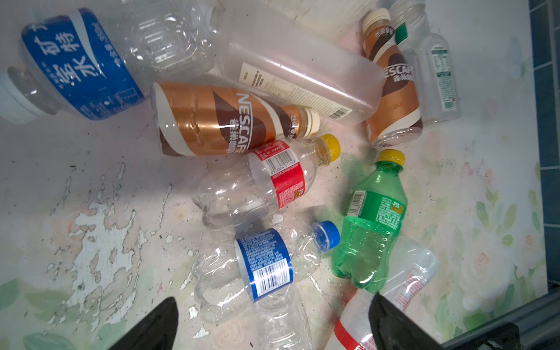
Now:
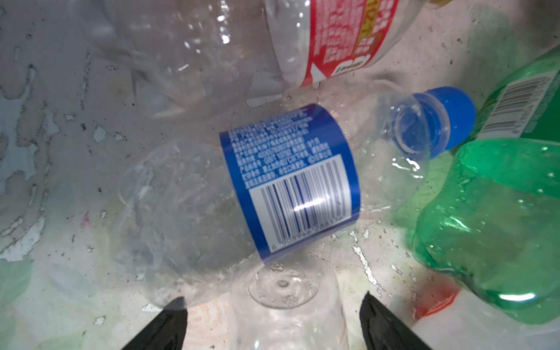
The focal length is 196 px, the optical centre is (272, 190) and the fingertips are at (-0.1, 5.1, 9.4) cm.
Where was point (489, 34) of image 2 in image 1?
[349, 163]
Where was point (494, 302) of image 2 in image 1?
[360, 285]
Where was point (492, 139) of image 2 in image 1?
[352, 215]
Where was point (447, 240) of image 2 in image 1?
[347, 261]
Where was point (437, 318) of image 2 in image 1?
[351, 302]
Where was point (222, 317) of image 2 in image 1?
[240, 331]
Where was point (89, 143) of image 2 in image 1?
[163, 244]
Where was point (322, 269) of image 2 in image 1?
[292, 289]
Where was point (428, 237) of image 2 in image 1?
[339, 260]
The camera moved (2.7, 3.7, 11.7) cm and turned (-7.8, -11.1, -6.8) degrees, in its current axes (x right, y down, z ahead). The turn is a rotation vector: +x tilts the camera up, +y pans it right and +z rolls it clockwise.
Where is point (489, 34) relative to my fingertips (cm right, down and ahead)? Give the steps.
In image 1: (349, 163)
Lens distortion: small
Without the rotation = (349, 163) rotated by (7.8, 11.1, 6.8) degrees = (405, 144)
Parallax in y = 144 - 34 = 110 px
Pixels from centre = 144 - 190 = -46 px
Depth = (focal length * move down - pixels from centre * move ahead) / parallax = (196 * 3.7 - (-46) * 11.7) / 110 = (725.2 - (-538.2)) / 110 = 1263.4 / 110 = 11.5 cm
Right of the camera ≈ 12.6 cm
Down from the camera ≈ -8.5 cm
From the fingertips = (right, down, depth) - fingertips = (12.6, -8.5, 11.5) - (-0.1, 5.1, 9.4) = (12.7, -13.6, 2.1) cm
Between the fingers? no
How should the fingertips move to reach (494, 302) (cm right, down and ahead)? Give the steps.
In image 1: (360, 285)
Lens distortion: small
Without the rotation = (360, 285) rotated by (7.8, 11.1, 6.8) degrees = (392, 274)
Parallax in x = 392 - 494 = -102 px
Pixels from centre = 392 - 272 = 120 px
Depth = (focal length * move right - pixels from centre * move ahead) / parallax = (196 * 2.7 - 120 * 11.7) / (-102) = (529.2 - 1404) / (-102) = -874.8 / (-102) = 8.6 cm
Right of the camera ≈ 9.8 cm
Down from the camera ≈ 4.5 cm
From the fingertips = (right, down, depth) - fingertips = (9.8, 4.5, 8.6) - (-0.1, 5.1, 9.4) = (9.9, -0.6, -0.8) cm
Between the fingers? no
